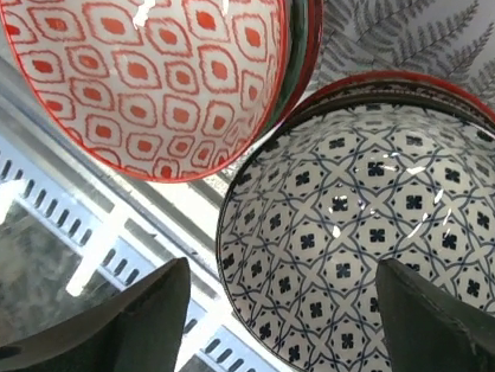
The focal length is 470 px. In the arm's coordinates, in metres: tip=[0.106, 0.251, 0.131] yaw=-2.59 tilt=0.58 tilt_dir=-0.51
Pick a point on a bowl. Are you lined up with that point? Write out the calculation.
Bowl: pixel (145, 20)
Where the gripper would land: (327, 194)
Error right in the image ≈ -0.086 m
Error up in the image ≈ 0.073 m
Image right, in the arm's axes = (cos(yaw), sin(yaw)) = (cos(-2.59), sin(-2.59)) = (-0.852, -0.524)
Image up, in the arm's axes = (-sin(yaw), cos(yaw)) = (0.524, -0.852)
Move = error right × image right + error up × image up = -0.086 × (-0.852, -0.524) + 0.073 × (0.524, -0.852) = (0.112, -0.017) m
New position = tip + move = (0.106, 0.251) + (0.112, -0.017) = (0.218, 0.234) m
Distance to move = √(0.112² + (-0.017)²) = 0.113 m
Lined up (within 0.02 m)? 0.113 ≥ 0.02, so no
